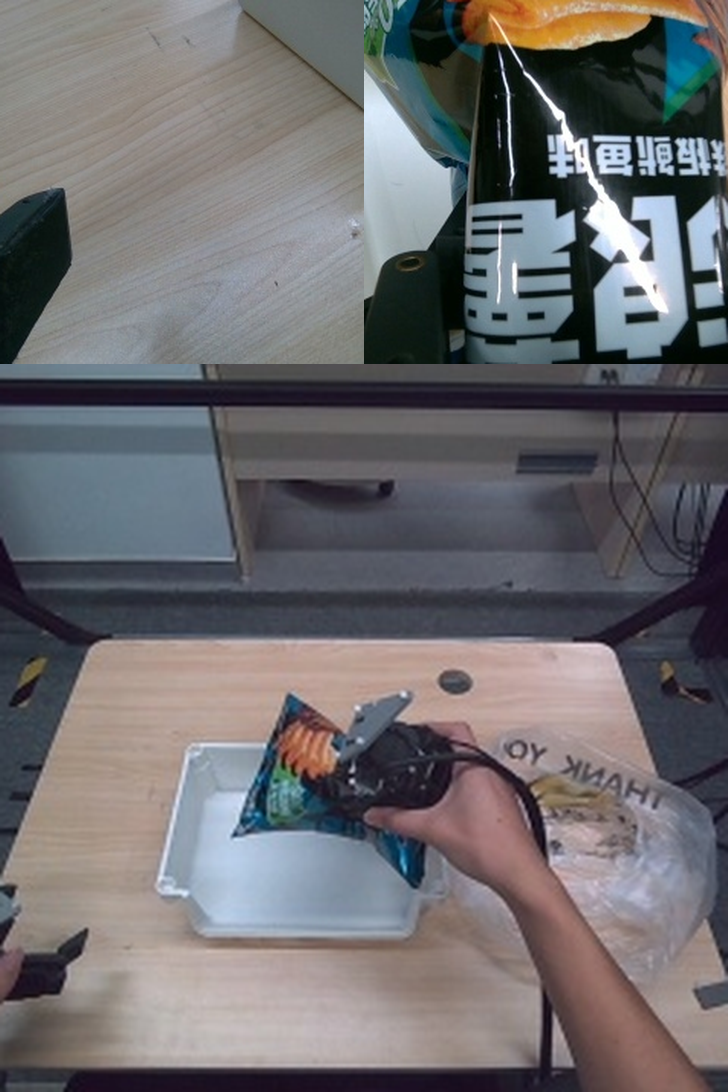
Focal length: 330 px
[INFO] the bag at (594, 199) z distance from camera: 6.2 centimetres
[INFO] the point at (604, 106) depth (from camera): 6.4 centimetres
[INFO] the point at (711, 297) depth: 6.3 centimetres
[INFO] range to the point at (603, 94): 6.4 centimetres
